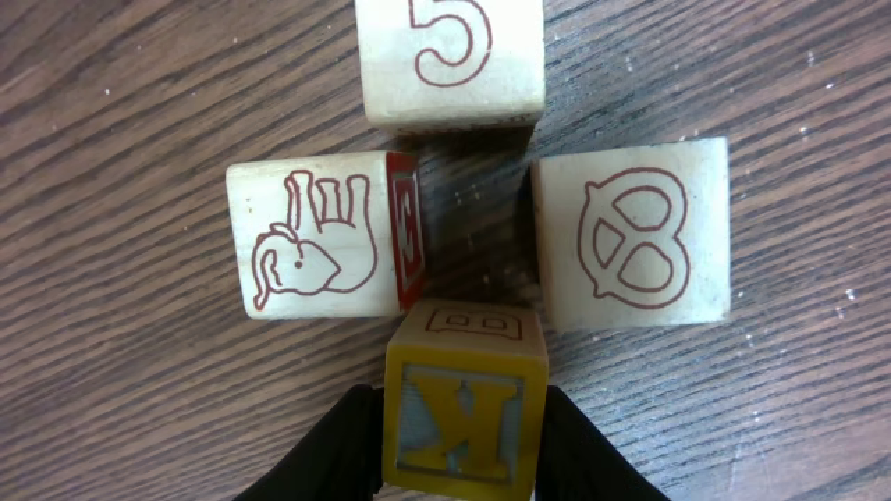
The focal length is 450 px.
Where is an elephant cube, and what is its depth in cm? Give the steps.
Pixel: (323, 209)
Edges: (320, 157), (333, 315)
Size in pixels = √((333 - 320)² + (315 - 157)²) = 159 px
Physical size ≈ 2.8 cm
Distance = focal length × physical size / size in pixels = 450 × 2.8 / 159 = 7.9 cm
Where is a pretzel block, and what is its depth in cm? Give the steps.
Pixel: (632, 202)
Edges: (539, 244), (729, 228)
Size in pixels = √((729 - 539)² + (244 - 228)²) = 191 px
Physical size ≈ 3.0 cm
Distance = focal length × physical size / size in pixels = 450 × 3.0 / 191 = 7.1 cm
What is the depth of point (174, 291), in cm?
12.1
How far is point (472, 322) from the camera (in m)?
0.10
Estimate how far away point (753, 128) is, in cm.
9.5
